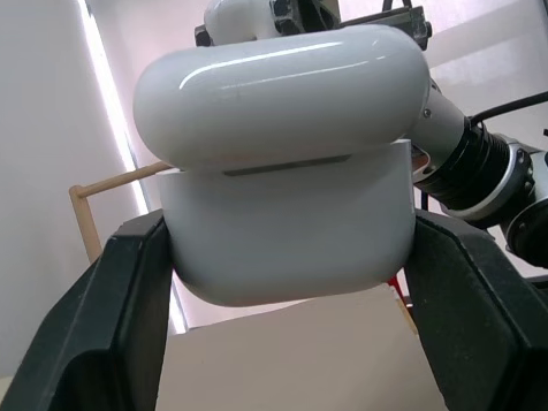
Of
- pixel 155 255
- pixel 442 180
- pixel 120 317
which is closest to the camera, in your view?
pixel 120 317

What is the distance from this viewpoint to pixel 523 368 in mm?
63

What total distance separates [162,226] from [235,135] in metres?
0.028

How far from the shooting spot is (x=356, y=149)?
0.265 feet

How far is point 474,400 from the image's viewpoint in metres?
0.071

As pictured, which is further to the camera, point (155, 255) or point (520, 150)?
point (520, 150)

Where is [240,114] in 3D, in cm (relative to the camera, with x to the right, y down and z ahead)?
(-0.5, -1.4, 7.1)

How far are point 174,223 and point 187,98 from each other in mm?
27

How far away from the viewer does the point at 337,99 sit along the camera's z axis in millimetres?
72

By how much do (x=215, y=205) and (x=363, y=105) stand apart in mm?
32

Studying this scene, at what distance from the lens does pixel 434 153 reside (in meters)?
0.294

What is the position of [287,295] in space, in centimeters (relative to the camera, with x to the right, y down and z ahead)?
(0.3, 1.8, 9.1)

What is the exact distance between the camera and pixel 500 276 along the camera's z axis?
70 millimetres

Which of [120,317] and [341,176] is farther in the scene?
[341,176]

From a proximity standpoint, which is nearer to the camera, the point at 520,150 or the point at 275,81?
the point at 275,81

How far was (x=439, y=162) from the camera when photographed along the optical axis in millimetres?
299

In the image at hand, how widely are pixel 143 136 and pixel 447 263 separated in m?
0.057

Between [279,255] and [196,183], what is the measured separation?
0.021 m

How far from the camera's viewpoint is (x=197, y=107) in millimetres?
70

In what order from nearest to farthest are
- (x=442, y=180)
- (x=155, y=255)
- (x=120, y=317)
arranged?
(x=120, y=317), (x=155, y=255), (x=442, y=180)

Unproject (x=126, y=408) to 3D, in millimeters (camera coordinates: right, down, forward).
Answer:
(-21, 30, 64)

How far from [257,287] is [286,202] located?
18 millimetres

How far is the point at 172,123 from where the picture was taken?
72mm
